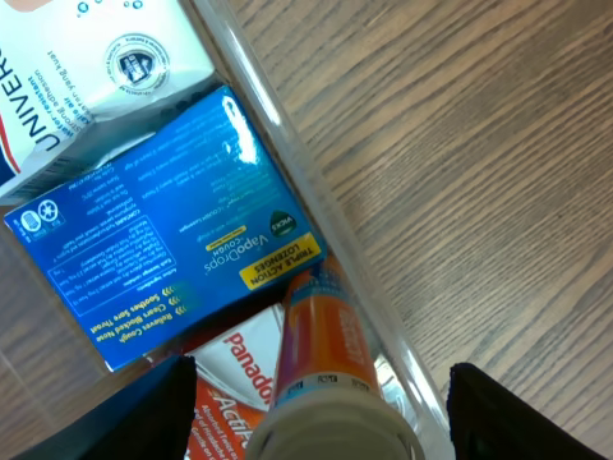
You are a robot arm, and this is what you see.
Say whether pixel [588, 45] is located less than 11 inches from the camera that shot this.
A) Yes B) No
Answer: A)
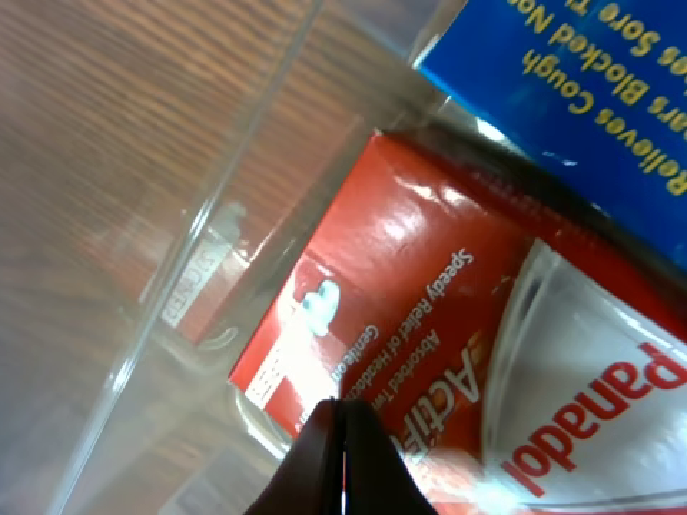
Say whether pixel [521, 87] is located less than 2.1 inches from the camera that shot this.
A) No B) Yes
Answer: A)
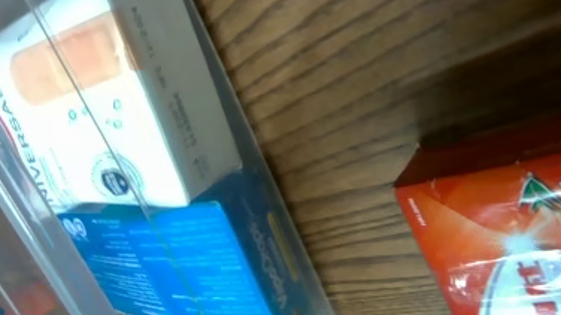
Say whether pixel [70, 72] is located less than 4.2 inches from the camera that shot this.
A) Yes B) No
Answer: B)
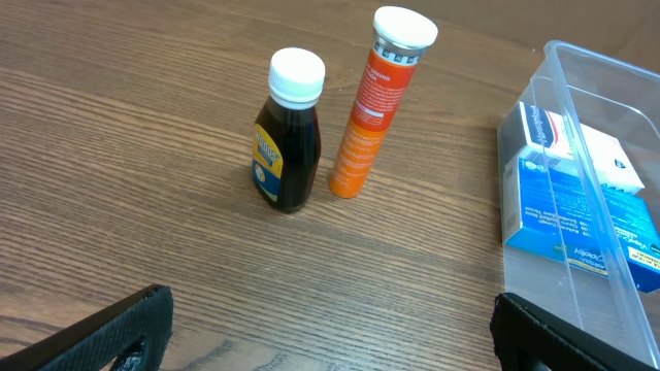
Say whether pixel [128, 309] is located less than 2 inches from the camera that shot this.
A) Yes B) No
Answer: B)
